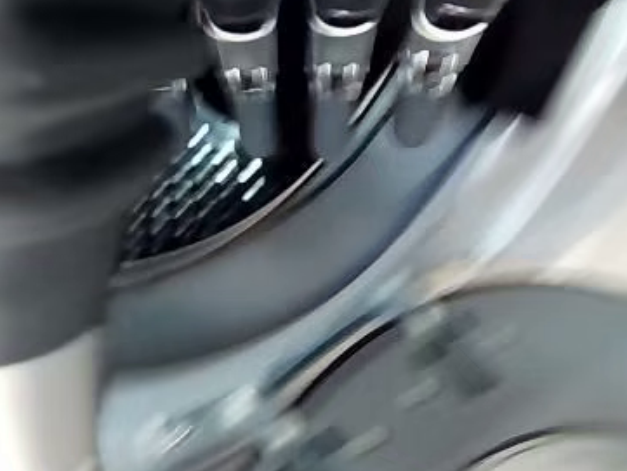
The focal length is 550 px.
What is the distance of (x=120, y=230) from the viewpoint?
74 millimetres

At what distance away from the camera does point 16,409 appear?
2.91 inches

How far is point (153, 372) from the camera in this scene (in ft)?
0.825

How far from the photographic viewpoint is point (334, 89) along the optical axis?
0.145 m

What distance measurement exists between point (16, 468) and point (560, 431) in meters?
0.241

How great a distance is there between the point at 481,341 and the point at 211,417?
0.140 meters

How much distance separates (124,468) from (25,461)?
0.183 metres

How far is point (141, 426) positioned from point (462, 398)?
151mm

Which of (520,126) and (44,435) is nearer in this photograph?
(44,435)

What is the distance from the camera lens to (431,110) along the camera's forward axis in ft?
0.549

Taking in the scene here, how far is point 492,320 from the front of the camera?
281 mm

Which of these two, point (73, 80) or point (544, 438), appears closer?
point (73, 80)

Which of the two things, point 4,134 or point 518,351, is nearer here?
point 4,134

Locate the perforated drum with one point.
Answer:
(183, 192)

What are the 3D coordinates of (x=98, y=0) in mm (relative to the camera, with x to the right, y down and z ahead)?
(-21, -23, 55)

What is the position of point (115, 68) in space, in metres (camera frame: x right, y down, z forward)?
(-0.022, -0.018, 0.062)

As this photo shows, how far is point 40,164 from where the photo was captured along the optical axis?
2.30 inches

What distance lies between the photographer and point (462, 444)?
0.239 meters
